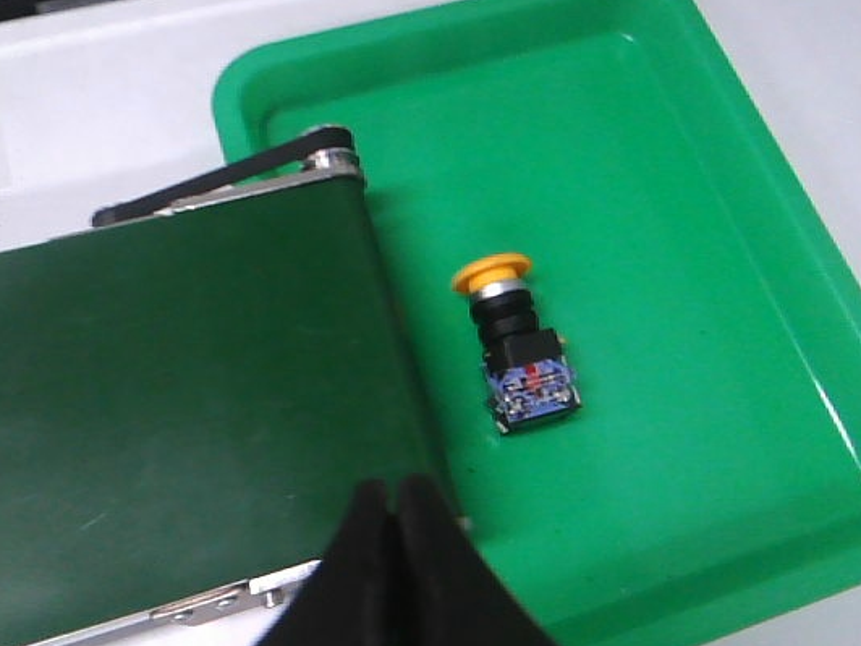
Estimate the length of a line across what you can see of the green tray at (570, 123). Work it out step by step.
Actual span: about 32.3 cm
Opposite edges: (423, 12), (775, 614)
Apparent span = sqrt((775 - 423)^2 + (614 - 12)^2) = 697 px
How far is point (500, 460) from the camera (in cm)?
35.6
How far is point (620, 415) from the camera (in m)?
0.365
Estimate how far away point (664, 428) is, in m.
0.363
